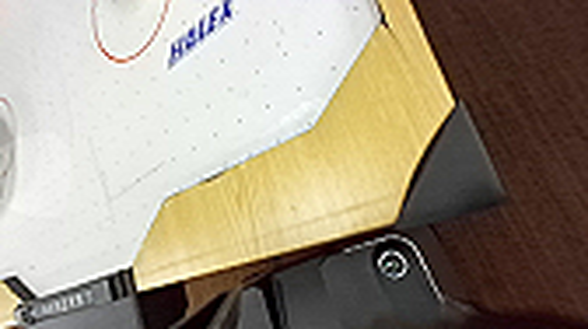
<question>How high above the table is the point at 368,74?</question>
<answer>19 mm</answer>
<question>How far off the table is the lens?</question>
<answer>186 mm</answer>
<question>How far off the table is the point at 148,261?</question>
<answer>16 mm</answer>
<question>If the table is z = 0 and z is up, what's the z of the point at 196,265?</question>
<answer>15 mm</answer>
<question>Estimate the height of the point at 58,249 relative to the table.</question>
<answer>0 mm</answer>
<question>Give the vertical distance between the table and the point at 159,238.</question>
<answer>15 mm</answer>
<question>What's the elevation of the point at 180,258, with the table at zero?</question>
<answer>15 mm</answer>
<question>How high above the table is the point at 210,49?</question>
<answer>0 mm</answer>
